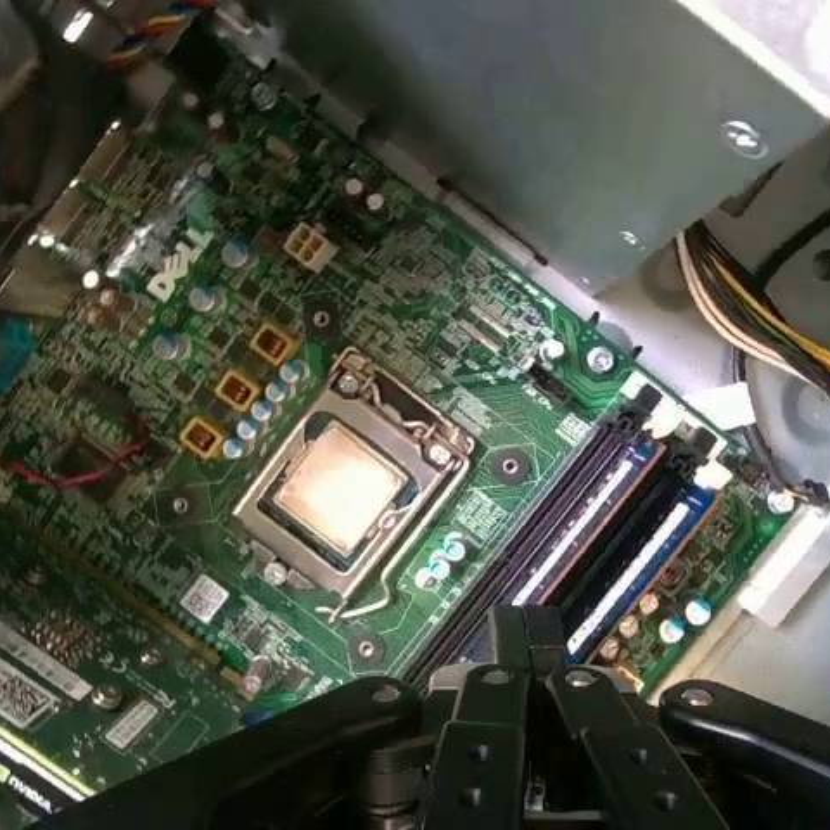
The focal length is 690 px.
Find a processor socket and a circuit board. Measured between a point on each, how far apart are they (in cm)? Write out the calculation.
Processor socket: at (353, 485), depth: about 21.1 cm
Circuit board: at (265, 272), depth: about 21.4 cm
Offset in the image plane: about 7.2 cm
Depth offset = 21.4 - 21.1 = 0.3 cm
Distance = sqrt(offset in the image plane^2 + depth offset^2) = sqrt(7.2^2 + 0.3^2) = 7.2 cm
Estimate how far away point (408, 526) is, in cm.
21.4
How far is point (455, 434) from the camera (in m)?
0.211
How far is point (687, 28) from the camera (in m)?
0.073
